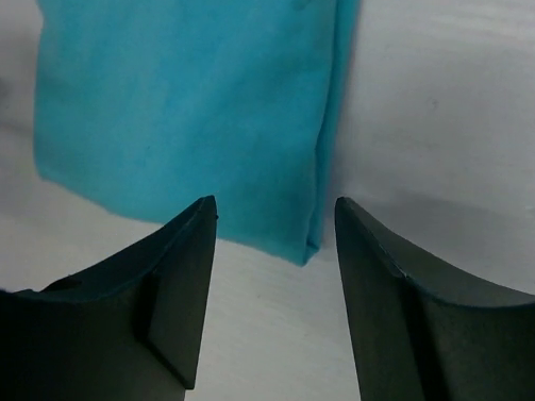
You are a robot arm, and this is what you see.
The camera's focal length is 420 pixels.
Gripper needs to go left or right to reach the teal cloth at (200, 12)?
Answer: left
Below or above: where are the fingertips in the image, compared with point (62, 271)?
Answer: above
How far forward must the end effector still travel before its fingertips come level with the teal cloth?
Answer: 8.8 cm
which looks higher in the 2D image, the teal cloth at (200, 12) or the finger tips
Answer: the teal cloth at (200, 12)
